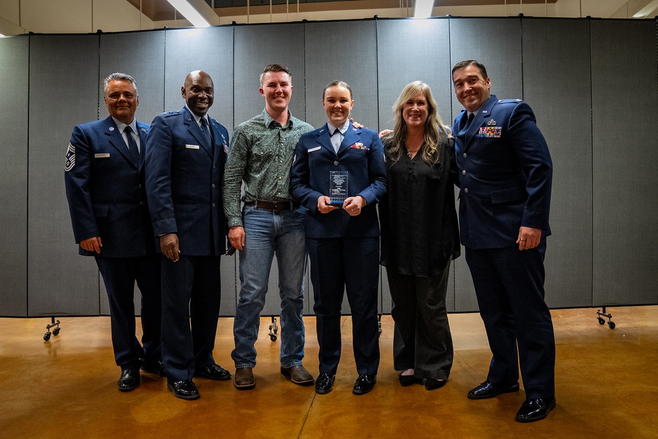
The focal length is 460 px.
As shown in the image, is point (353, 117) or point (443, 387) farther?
point (353, 117)

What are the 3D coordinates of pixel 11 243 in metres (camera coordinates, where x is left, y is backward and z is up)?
(3.00, -4.37, -0.22)

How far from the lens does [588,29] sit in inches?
167

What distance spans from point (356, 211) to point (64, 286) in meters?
3.35

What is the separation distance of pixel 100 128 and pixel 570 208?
391 cm

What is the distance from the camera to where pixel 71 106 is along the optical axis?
4402mm

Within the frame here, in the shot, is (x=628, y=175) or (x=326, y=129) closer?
(x=326, y=129)

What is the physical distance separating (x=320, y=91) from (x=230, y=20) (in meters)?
1.58

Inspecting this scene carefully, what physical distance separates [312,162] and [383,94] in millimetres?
1960

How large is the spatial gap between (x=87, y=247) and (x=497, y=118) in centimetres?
245

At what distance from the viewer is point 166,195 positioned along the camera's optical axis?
8.47ft

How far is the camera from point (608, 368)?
299cm

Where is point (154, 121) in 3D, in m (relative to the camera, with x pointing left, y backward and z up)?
(1.02, -2.69, 0.57)

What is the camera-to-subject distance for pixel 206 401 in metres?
2.53

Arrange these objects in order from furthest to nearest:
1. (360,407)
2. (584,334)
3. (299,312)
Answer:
1. (584,334)
2. (299,312)
3. (360,407)

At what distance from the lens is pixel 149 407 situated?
2471 millimetres

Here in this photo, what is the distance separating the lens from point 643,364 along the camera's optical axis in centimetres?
307

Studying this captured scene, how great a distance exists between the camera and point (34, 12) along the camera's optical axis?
465 cm

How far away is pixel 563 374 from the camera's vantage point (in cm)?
291

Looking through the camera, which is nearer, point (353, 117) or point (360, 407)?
point (360, 407)

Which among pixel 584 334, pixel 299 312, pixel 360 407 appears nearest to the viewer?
pixel 360 407

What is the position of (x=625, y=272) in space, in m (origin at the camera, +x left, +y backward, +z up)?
(-2.74, -4.27, -0.49)

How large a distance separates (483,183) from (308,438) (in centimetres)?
153
